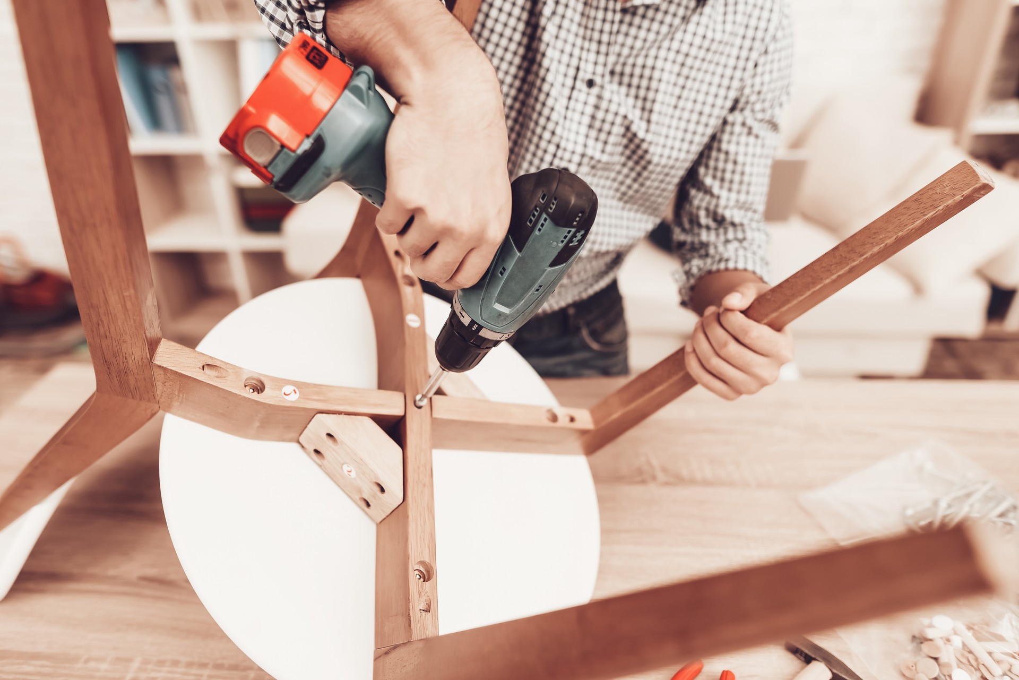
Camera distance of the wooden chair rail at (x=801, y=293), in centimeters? 57.5
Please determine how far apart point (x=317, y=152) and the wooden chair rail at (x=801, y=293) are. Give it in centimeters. 39.7
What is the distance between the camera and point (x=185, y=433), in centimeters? 53.2
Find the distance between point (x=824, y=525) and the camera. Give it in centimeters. 71.7
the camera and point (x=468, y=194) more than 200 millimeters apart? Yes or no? Yes
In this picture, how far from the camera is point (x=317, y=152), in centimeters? 48.6
